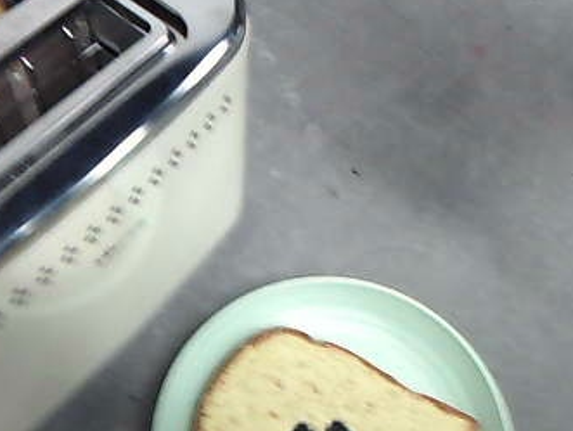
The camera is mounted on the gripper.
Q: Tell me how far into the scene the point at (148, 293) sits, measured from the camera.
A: 0.449 meters
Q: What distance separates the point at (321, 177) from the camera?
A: 0.557 meters
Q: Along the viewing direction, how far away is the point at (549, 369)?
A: 0.492 meters
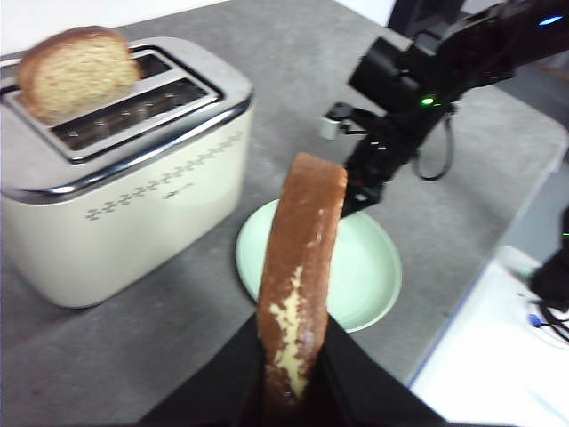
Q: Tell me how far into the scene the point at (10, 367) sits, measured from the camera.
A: 0.372 meters
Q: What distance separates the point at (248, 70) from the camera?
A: 0.800 meters
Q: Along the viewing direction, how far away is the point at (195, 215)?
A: 0.443 meters
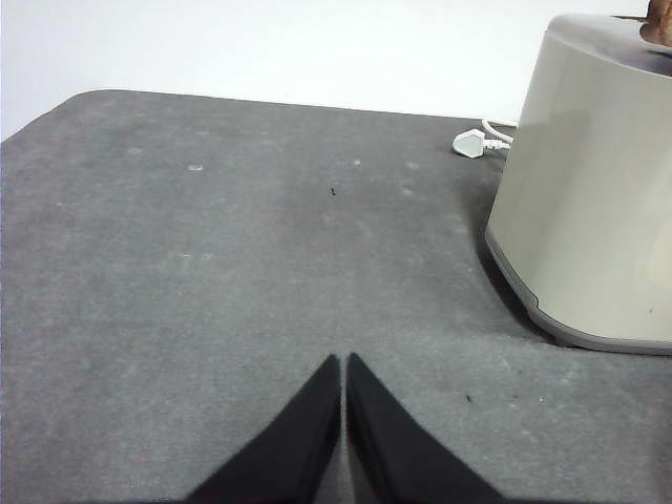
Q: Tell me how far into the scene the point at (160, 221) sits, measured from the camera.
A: 0.405 meters
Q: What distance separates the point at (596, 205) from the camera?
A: 0.262 meters
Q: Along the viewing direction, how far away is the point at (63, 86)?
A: 0.684 meters
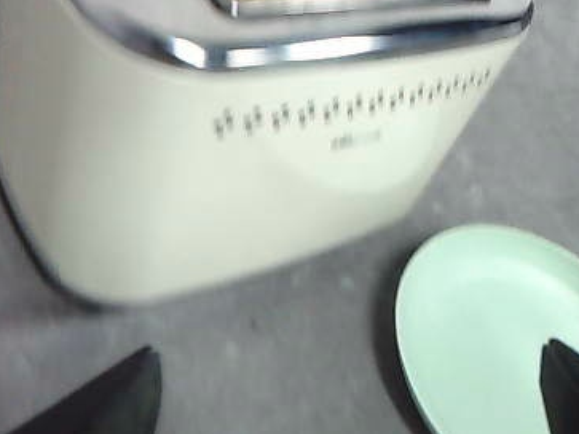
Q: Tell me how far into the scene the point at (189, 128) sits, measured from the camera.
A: 0.289 meters
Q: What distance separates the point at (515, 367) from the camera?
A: 0.451 meters
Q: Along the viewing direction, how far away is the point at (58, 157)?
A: 0.326 meters
